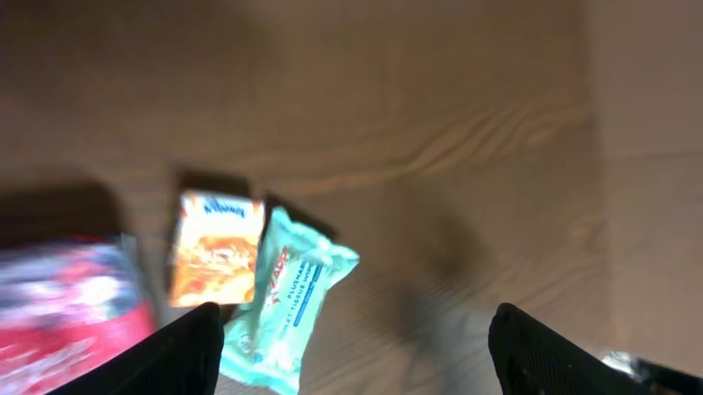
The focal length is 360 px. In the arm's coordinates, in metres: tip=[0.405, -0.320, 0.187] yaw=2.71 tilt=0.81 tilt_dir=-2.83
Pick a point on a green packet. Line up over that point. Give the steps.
Green packet: at (303, 263)
Spot straight below the gripper: (194, 260)
Offset right in the image ~ 0.073 m
Offset up in the image ~ -0.006 m
Image right, in the arm's axes = (cos(yaw), sin(yaw)) = (cos(2.71), sin(2.71)) = (-0.908, 0.418)
Image up, in the arm's axes = (-sin(yaw), cos(yaw)) = (-0.418, -0.908)
Move = offset right * image right + offset up * image up = 0.073 * (-0.908, 0.418) + (-0.006) * (-0.418, -0.908) = (-0.064, 0.036) m
Target = tip + move = (0.405, -0.320) + (-0.064, 0.036) = (0.341, -0.284) m
Distance to move = sqrt((-0.064)**2 + 0.036**2) = 0.073 m
Lined up before the move (within 0.02 m)? 0.073 >= 0.02, so no
